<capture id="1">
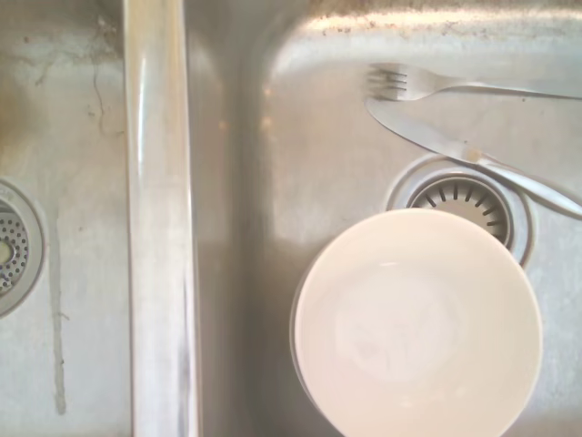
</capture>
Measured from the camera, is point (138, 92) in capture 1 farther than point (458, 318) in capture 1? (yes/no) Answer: no
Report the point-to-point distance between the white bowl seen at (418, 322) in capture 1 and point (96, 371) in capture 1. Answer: approximately 0.253 metres
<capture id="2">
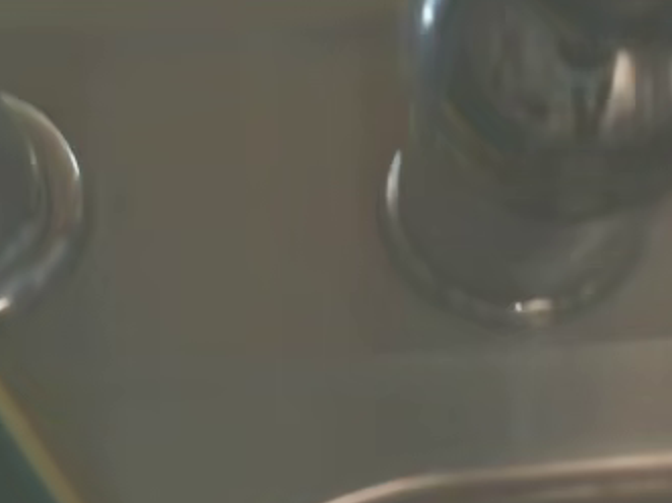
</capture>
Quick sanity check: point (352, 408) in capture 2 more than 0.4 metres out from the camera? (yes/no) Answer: no
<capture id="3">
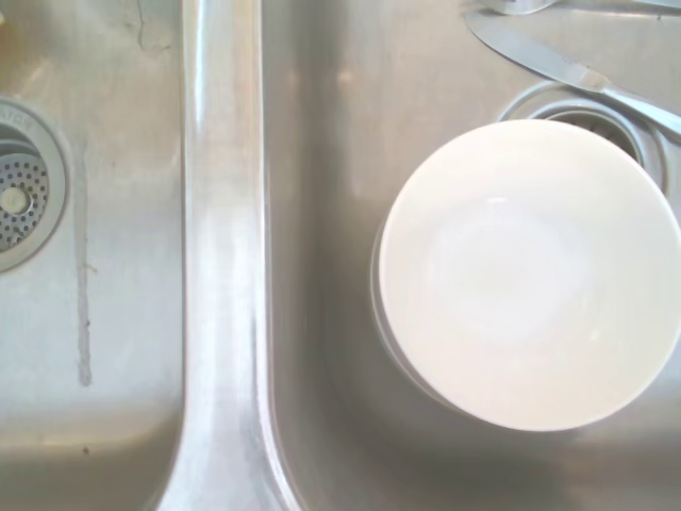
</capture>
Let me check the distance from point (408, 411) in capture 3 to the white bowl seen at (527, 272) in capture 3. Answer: approximately 0.131 metres
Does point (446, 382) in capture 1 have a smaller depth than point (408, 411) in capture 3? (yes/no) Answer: yes
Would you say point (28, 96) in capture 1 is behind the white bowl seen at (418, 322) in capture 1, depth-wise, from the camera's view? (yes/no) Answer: yes
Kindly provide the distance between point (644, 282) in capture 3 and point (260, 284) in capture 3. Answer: approximately 0.208 metres
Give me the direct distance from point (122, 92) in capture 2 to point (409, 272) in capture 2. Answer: approximately 0.067 metres
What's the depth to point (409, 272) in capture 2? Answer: approximately 0.233 metres
